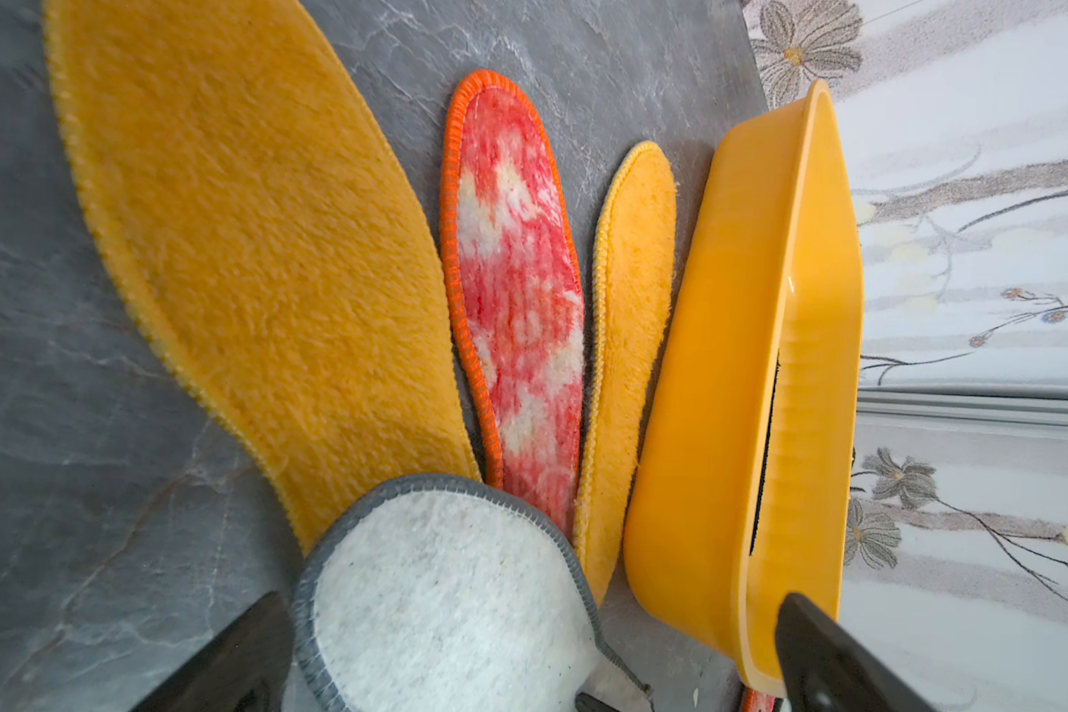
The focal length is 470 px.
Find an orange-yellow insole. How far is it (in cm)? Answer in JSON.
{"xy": [253, 210], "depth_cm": 11.4}
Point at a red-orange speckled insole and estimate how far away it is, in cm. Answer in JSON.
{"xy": [515, 248], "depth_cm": 18.2}
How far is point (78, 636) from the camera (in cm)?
9.6
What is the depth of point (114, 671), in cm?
10.0
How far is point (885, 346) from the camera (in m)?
0.727
